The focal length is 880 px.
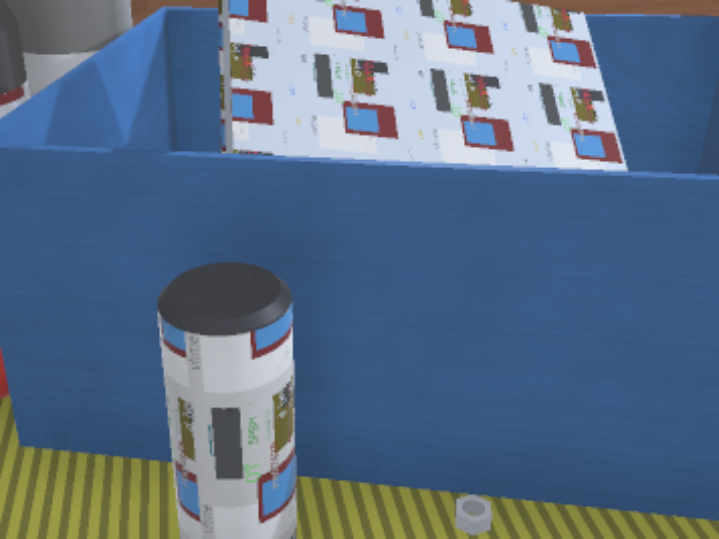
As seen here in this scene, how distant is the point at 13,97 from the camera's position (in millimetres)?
525

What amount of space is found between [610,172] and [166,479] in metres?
0.26

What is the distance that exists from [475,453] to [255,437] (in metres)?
0.13

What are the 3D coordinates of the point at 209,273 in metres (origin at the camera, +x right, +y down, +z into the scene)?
(-0.061, 0.002, 0.355)

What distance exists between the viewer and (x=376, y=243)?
1.254ft

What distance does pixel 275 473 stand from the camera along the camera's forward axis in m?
0.36

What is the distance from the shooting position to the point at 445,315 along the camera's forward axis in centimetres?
39.5

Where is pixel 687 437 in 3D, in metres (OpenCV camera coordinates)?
(0.146, 0.075, 0.412)

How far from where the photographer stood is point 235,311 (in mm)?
329

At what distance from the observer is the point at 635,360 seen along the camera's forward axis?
39.6 centimetres

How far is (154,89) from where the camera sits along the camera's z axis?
0.62 meters

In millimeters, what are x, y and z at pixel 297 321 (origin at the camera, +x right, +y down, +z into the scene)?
(-28, 24, 405)

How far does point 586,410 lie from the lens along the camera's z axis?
411 millimetres

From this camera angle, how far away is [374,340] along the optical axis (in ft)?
1.33
